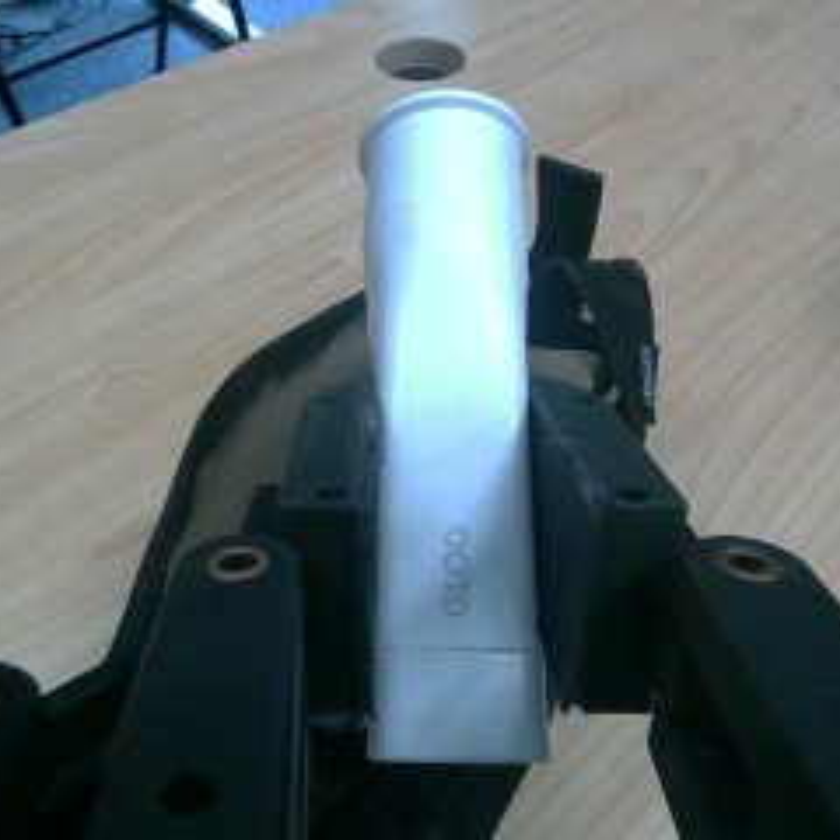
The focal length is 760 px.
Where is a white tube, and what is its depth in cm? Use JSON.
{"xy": [446, 404], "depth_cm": 10.2}
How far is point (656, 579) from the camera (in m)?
0.077
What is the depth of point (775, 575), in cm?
7.1
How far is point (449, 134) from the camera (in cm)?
12.7
